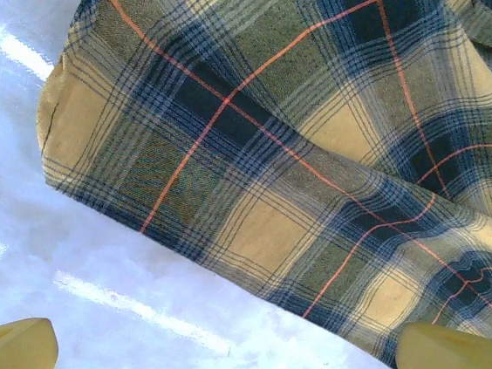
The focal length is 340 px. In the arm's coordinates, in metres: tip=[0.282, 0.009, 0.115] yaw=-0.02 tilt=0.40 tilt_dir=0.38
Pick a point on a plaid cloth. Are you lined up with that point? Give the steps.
Plaid cloth: pixel (311, 147)
Going straight down, the gripper lands at: (158, 222)
Offset right in the picture ≈ 0.082 m
Offset up in the picture ≈ 0.039 m
Picture right, in the arm's axes = (cos(yaw), sin(yaw)) = (cos(-0.02), sin(-0.02)) = (1.000, -0.020)
Picture up, in the arm's axes = (-sin(yaw), cos(yaw)) = (0.020, 1.000)
Move = offset right * picture right + offset up * picture up = 0.082 * (1.000, -0.020) + 0.039 * (0.020, 1.000) = (0.083, 0.037) m
Target = tip + move = (0.282, 0.009) + (0.083, 0.037) = (0.365, 0.046) m
Length of the move = sqrt(0.083^2 + 0.037^2) = 0.091 m
Lined up (within 0.02 m)? 0.091 >= 0.02, so no
